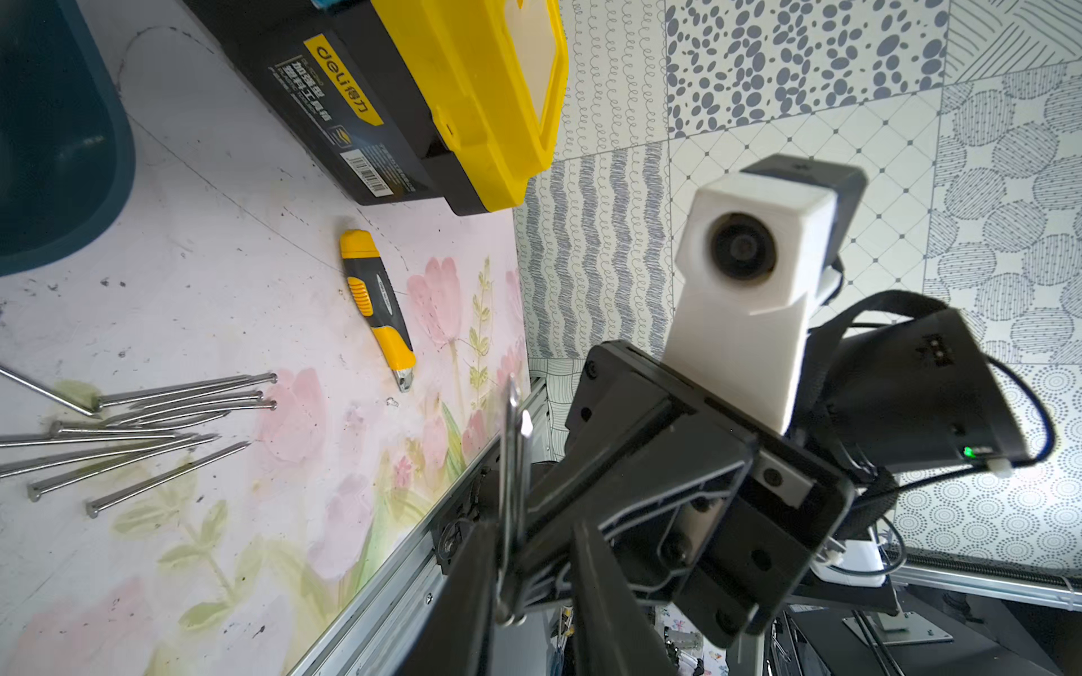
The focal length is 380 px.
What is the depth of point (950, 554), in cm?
61.9
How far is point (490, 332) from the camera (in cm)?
57.8
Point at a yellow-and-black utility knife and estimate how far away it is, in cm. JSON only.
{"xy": [380, 305], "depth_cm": 33.8}
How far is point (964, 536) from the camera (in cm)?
60.6
